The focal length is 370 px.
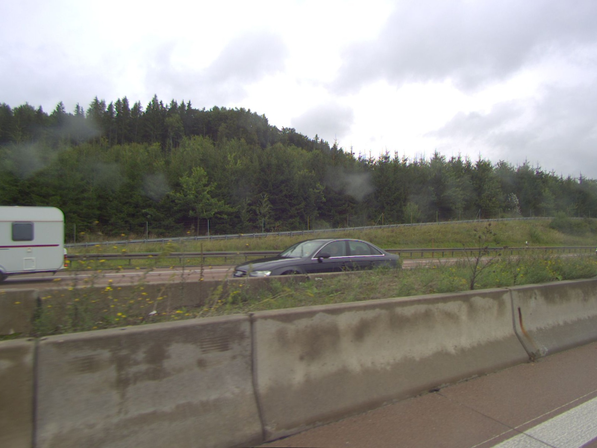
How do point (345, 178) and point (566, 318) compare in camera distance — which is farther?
point (345, 178)

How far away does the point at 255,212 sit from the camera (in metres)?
40.5

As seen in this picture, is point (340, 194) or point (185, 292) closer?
point (185, 292)

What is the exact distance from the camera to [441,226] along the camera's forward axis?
43574 millimetres

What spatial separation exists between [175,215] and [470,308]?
3355 centimetres

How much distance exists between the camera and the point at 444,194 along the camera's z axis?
55954mm

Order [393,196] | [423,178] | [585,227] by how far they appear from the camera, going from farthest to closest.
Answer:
[585,227] → [423,178] → [393,196]

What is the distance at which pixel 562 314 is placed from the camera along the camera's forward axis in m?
5.28

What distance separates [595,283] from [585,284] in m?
0.32

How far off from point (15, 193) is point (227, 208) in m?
17.6

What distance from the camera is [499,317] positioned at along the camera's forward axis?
4474 mm

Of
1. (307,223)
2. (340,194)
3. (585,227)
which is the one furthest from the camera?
(585,227)

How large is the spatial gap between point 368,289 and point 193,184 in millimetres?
31813

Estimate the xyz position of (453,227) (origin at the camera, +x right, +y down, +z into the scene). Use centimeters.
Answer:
(1808, 36, 4390)

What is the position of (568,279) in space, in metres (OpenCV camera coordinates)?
(3.96, 0.79, 5.58)

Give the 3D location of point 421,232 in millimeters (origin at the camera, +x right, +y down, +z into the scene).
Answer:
(13289, 887, 40355)

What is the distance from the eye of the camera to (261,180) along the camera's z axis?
135 feet

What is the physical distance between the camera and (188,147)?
49.4 meters

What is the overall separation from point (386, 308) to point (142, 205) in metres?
34.6

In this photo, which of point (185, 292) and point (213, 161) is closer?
point (185, 292)

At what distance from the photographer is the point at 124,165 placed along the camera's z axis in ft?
121

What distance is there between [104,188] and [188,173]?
26.2 ft

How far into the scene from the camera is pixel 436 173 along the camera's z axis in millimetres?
55452
